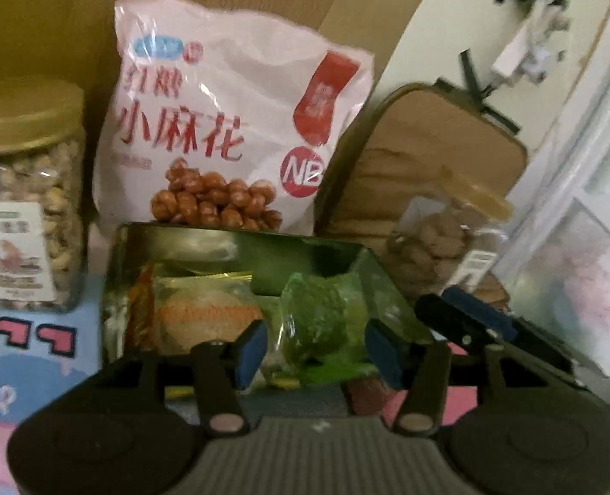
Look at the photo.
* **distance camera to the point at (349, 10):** 23 centimeters
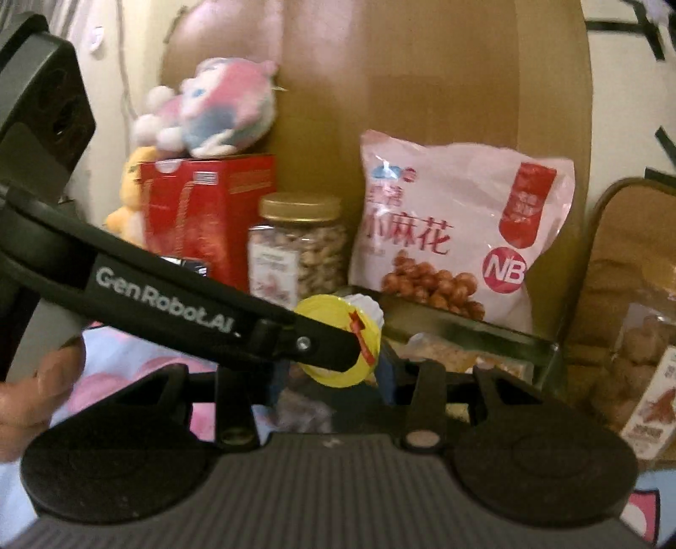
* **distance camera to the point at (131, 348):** 29 centimeters
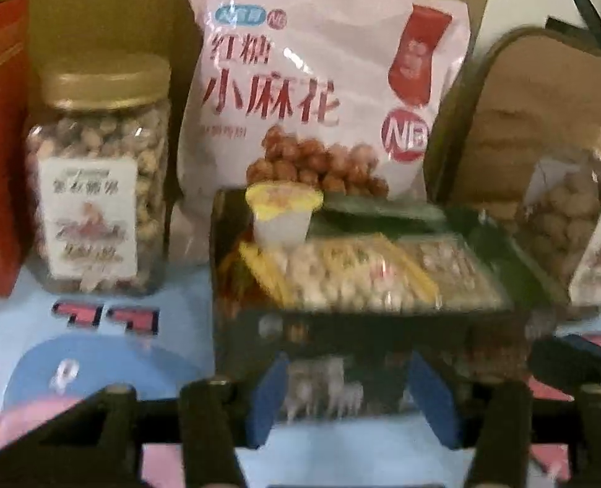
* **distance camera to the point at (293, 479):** 21 centimeters
